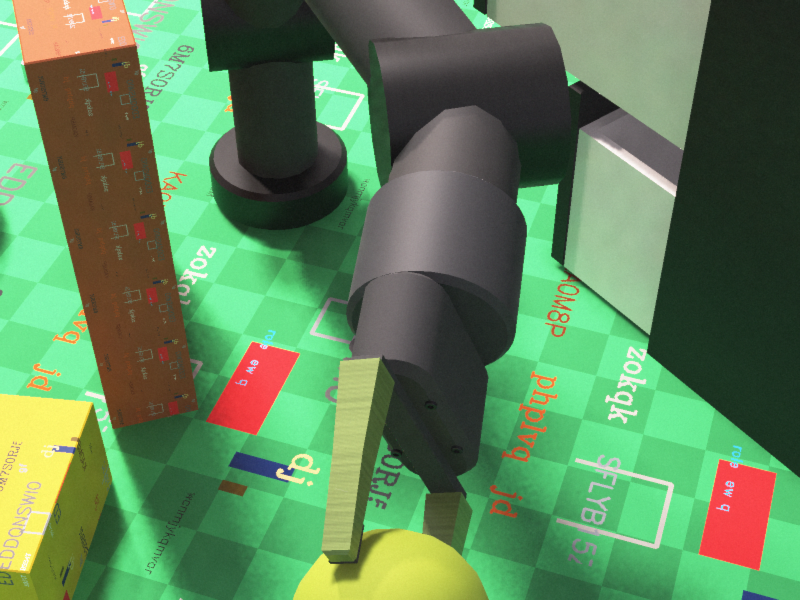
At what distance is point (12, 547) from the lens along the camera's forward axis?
708 mm

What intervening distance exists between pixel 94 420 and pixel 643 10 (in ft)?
1.311

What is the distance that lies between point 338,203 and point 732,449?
13.65 inches

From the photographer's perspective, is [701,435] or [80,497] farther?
[701,435]

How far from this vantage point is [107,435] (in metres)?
0.858

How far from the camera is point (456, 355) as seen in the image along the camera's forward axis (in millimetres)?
554

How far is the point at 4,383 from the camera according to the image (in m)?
0.890

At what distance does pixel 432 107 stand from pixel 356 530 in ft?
0.740

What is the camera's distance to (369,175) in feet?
3.419

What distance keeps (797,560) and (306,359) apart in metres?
0.339

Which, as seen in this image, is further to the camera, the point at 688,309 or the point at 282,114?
the point at 282,114

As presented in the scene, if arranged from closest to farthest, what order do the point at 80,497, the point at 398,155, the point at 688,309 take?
the point at 398,155, the point at 80,497, the point at 688,309

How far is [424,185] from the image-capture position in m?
0.582

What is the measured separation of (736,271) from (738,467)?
130 millimetres

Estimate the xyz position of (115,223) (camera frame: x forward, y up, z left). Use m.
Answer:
(0.747, 0.043, 0.159)

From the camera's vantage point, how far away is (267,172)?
0.982 metres

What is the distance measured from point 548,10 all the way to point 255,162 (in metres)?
0.254

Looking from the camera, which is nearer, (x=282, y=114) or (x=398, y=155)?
(x=398, y=155)

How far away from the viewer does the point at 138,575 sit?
78.3 centimetres

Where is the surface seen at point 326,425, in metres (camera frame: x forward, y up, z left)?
(0.863, -0.081, 0.047)

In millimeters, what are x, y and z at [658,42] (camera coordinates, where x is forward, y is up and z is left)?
(775, 149, -150)

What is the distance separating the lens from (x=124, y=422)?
2.819ft

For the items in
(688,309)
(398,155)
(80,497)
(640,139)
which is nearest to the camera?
(398,155)
